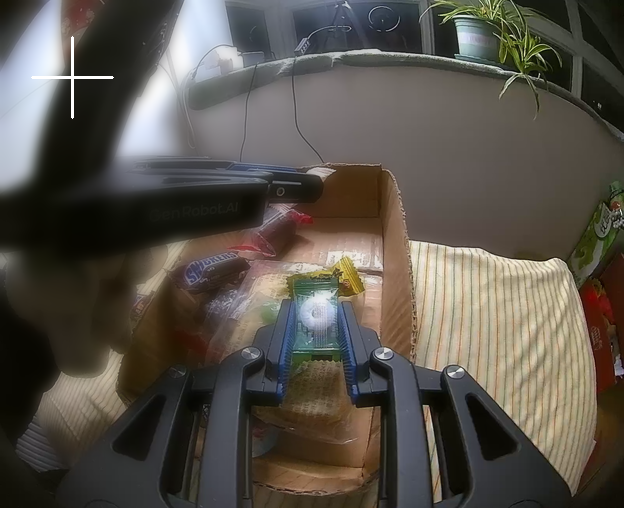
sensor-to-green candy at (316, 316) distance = 117 mm
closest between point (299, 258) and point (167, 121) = Point (299, 258)
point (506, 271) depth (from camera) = 176 mm
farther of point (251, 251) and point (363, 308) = Point (251, 251)
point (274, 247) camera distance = 225 mm
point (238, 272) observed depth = 190 mm
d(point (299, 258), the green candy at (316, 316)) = 121 mm
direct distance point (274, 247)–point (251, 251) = 23 mm
